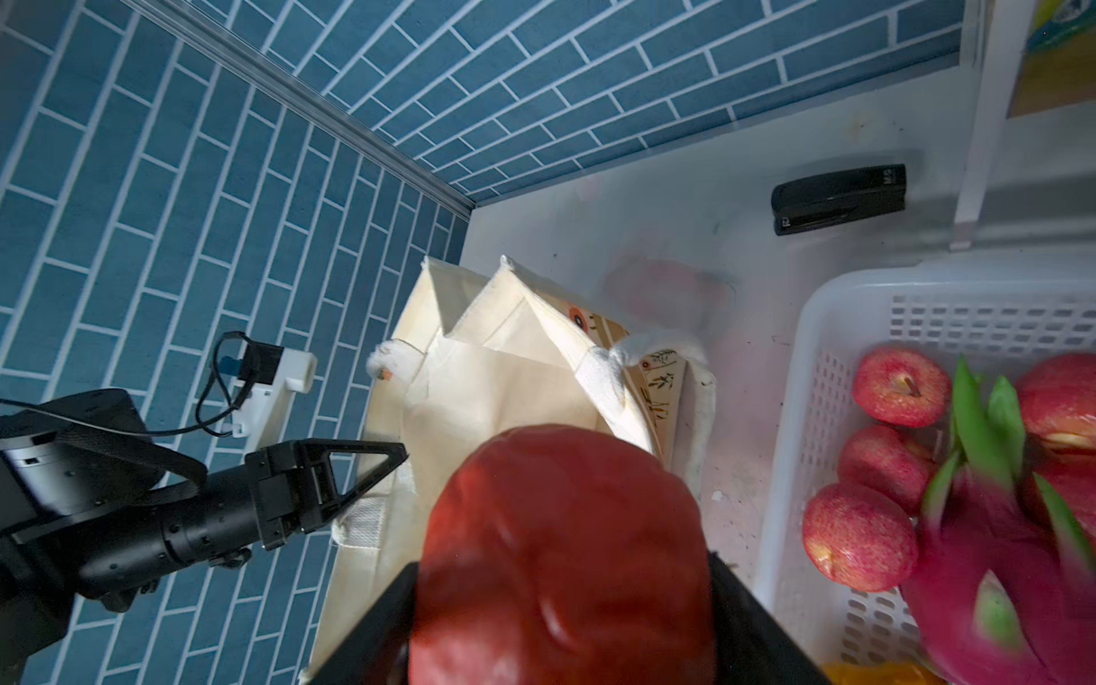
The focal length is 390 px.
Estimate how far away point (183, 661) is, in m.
0.567
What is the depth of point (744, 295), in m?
0.423
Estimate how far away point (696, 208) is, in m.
0.483
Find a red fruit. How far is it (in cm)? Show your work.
Location: (858, 529)
Edges: (841, 583), (878, 492)
Span in the image = √((878 − 841)² + (583 − 492)²) = 98 px
Real span ≈ 5.9 cm
Depth = focal length × real span / span in the image = 390 × 5.9 / 98 = 23.5 cm
